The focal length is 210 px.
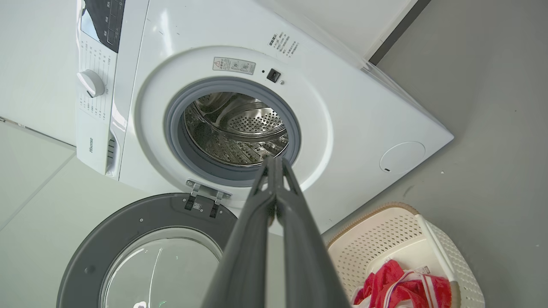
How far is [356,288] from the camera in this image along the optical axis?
54.7 cm

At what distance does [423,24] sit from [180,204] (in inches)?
42.18

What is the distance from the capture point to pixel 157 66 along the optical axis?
40.8 centimetres

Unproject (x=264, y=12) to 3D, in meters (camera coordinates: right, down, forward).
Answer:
(-0.012, -0.228, 0.345)

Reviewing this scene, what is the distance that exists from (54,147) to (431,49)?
1.84m

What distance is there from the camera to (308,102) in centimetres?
46.6

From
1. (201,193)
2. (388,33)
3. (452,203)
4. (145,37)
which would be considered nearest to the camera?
(145,37)

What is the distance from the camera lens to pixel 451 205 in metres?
0.48

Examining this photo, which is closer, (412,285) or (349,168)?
(412,285)

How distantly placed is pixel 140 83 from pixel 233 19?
0.778 ft

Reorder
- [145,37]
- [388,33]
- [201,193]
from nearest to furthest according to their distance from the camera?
[145,37] < [201,193] < [388,33]

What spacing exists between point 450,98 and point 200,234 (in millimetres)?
799

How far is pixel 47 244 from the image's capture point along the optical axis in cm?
86.2

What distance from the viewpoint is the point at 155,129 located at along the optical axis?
52.1cm

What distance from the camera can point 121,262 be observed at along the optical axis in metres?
0.49

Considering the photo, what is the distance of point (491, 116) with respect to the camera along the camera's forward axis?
47.2cm

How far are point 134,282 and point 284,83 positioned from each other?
0.58 metres

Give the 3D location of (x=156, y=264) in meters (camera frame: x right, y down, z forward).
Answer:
(-0.289, 0.282, 0.521)

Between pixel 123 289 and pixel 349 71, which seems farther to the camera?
pixel 123 289

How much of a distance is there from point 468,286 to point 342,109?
14.69 inches

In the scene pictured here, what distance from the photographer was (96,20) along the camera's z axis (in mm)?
362

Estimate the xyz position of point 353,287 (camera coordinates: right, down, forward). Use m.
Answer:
(0.215, 0.359, 0.548)

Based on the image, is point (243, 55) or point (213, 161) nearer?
point (243, 55)
